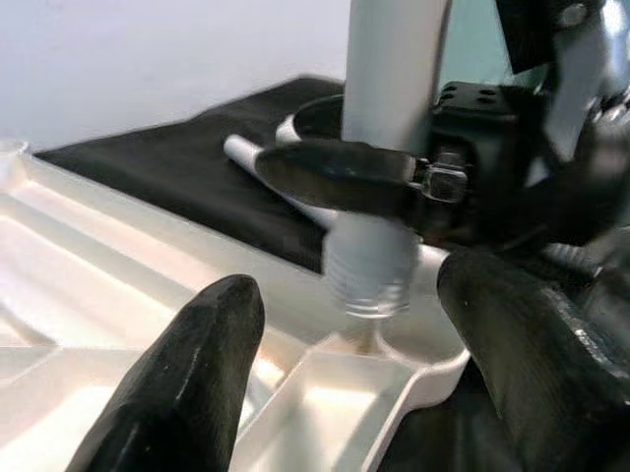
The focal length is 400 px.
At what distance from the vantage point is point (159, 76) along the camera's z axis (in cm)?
60.4

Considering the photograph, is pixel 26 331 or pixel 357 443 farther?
pixel 26 331

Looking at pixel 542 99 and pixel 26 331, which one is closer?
pixel 542 99

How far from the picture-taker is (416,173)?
5.44 inches

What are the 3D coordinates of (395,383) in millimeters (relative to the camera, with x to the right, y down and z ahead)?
(39, 79, 209)

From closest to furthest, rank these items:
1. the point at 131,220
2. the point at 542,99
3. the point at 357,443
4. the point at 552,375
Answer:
the point at 552,375 < the point at 542,99 < the point at 357,443 < the point at 131,220

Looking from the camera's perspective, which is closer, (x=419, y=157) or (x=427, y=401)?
(x=419, y=157)

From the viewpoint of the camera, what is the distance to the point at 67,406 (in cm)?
20.7

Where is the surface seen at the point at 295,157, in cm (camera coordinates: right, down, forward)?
(-0.9, -2.8, 14.6)

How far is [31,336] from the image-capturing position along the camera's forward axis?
0.241 meters

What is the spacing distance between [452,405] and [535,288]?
0.181 m

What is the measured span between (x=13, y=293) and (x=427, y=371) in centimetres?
27.8

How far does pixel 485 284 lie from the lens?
8.1cm

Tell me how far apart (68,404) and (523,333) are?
0.753 ft

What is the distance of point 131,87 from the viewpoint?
0.581 m

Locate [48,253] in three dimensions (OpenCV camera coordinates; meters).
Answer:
(-0.211, 0.015, 0.307)

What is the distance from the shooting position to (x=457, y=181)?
0.443 ft

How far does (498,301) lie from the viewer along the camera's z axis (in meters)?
0.075

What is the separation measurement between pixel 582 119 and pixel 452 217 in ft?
0.165

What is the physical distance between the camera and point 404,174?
0.448 ft

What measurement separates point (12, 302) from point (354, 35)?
10.98 inches

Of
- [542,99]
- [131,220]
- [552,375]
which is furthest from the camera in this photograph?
[131,220]

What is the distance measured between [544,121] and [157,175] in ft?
1.292
